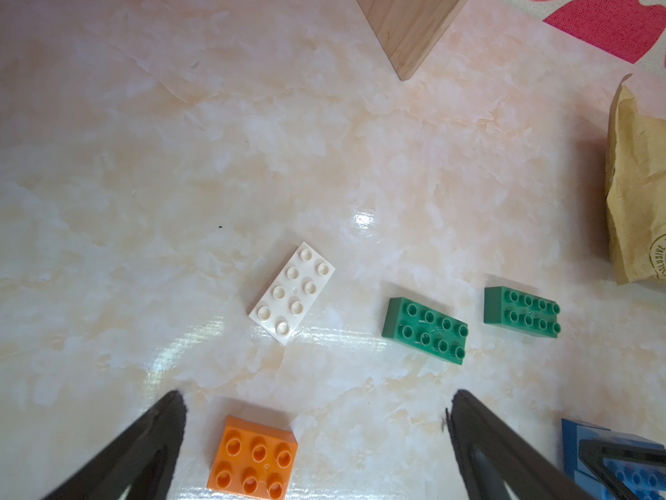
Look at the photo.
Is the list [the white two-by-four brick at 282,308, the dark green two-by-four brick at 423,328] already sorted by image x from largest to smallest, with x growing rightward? no
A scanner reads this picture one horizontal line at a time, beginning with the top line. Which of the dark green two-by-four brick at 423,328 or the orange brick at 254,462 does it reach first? the dark green two-by-four brick
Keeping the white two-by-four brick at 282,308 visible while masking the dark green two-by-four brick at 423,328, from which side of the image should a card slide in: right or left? right
